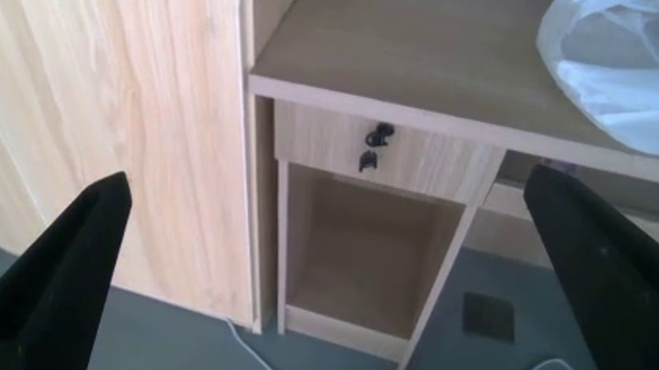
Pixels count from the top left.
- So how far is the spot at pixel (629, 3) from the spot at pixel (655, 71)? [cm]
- 25.4cm
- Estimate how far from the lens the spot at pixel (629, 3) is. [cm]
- 74.0cm
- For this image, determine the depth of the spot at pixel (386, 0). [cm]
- 74.4cm
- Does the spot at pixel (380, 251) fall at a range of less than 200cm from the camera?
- Yes
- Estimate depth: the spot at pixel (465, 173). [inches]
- 25.7in
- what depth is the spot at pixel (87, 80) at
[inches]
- 26.2in
